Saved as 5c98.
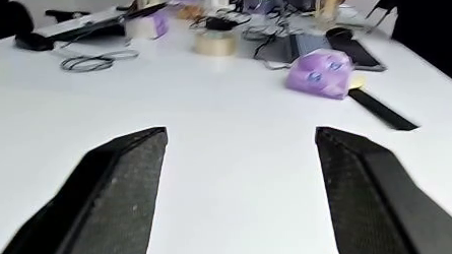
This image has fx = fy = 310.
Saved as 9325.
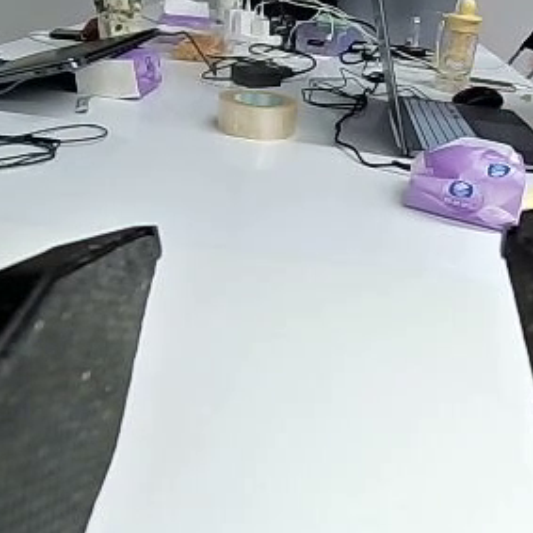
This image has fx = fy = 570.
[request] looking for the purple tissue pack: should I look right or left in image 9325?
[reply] right
